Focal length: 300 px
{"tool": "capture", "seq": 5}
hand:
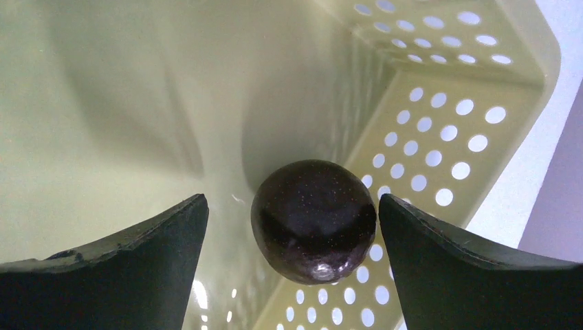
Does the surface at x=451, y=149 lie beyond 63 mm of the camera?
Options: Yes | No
Yes

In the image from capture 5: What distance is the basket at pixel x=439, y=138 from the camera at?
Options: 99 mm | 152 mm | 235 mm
152 mm

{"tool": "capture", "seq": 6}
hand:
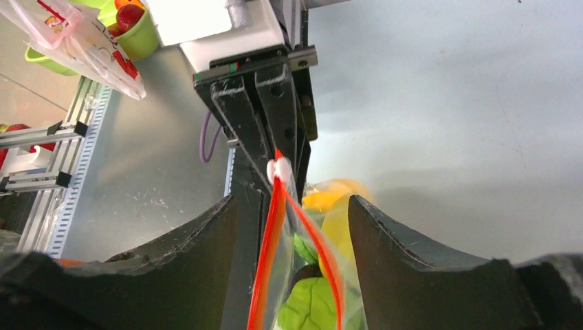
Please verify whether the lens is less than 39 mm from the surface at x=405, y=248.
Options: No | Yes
No

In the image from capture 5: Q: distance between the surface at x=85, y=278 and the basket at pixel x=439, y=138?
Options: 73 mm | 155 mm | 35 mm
155 mm

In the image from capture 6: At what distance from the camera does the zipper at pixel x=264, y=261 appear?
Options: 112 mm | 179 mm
179 mm

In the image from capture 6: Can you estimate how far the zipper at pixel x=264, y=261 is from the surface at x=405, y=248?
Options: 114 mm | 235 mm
114 mm

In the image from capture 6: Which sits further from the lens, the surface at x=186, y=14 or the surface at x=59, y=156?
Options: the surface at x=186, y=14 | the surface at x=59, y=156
the surface at x=59, y=156

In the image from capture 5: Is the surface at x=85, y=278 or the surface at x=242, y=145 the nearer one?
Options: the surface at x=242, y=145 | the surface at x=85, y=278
the surface at x=85, y=278

